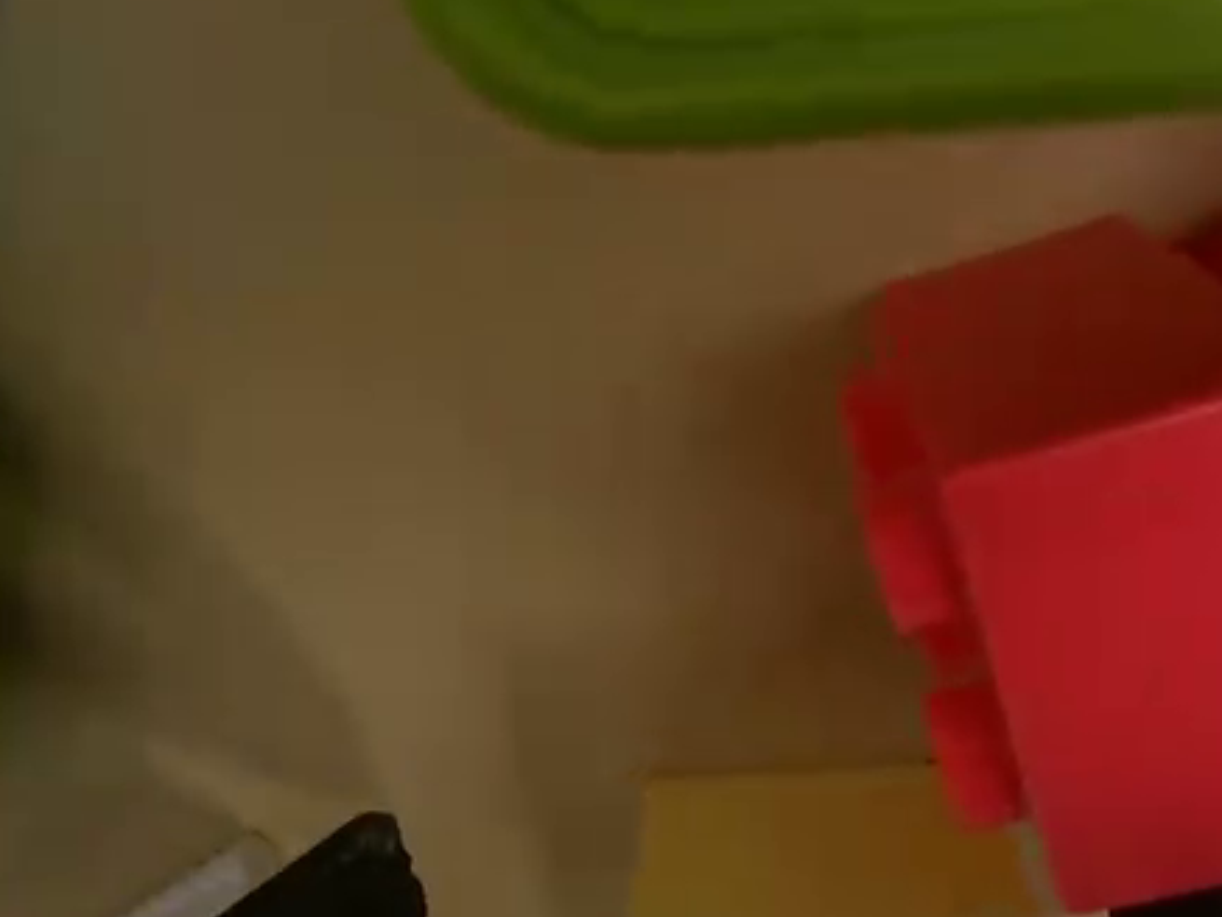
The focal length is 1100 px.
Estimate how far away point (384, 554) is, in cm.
9.4
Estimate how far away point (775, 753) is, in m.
0.102
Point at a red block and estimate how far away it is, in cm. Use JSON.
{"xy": [1100, 454], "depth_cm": 5.3}
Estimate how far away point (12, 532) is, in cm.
9.3
